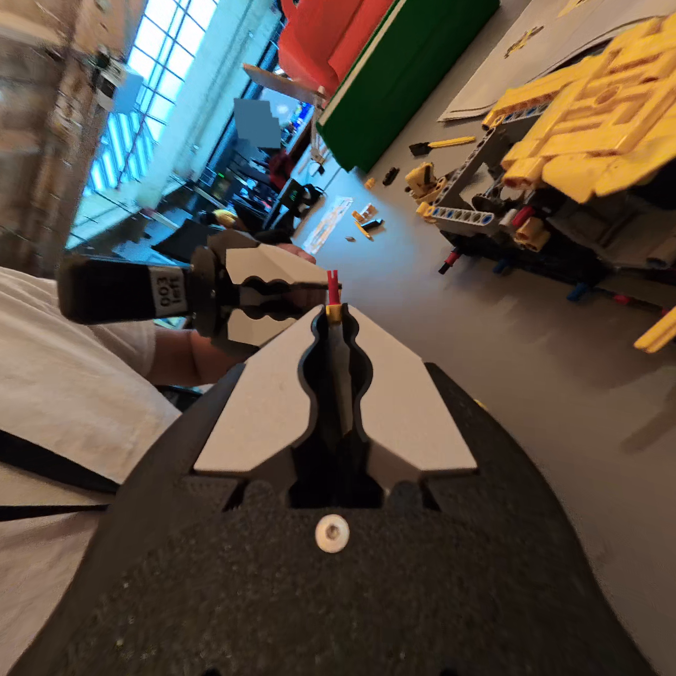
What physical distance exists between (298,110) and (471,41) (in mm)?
4584

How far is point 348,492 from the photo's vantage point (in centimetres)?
17.8

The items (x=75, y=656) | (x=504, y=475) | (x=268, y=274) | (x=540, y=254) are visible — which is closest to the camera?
(x=75, y=656)

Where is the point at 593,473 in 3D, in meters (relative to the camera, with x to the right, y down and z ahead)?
(0.091, 0.048, 0.101)

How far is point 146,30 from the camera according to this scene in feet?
14.444

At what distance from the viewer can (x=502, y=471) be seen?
0.063 metres

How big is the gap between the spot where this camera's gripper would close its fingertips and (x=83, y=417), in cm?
25.0

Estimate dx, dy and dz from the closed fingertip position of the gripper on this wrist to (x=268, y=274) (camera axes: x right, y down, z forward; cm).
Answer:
(-4.2, -2.4, 2.4)

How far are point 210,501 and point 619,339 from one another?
0.153 m

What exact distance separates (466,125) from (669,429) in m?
0.330

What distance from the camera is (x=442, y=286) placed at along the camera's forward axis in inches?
8.25

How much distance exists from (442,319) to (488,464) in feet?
0.462

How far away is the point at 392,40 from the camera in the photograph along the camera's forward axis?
0.383 m

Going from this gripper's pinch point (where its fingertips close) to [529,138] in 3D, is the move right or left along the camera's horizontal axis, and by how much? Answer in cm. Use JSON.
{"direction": "right", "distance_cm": 7.7}

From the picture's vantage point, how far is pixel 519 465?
0.064m

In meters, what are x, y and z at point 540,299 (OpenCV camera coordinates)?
(0.105, -0.020, 0.147)

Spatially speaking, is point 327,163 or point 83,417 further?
point 327,163

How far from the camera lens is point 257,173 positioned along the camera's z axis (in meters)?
3.048

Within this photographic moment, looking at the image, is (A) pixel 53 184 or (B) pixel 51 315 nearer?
(B) pixel 51 315

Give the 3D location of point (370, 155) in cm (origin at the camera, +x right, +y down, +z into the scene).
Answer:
(5.5, -30.4, 47.4)

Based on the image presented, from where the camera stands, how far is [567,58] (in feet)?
0.596

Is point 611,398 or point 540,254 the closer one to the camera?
point 611,398

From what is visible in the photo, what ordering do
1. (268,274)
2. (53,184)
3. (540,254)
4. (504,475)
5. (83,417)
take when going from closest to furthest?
(504,475), (540,254), (268,274), (83,417), (53,184)

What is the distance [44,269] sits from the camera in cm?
448.3

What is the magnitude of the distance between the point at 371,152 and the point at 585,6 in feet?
0.935

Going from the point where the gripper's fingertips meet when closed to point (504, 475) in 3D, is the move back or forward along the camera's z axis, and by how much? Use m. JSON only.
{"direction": "back", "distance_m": 0.090}

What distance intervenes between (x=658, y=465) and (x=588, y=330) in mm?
55
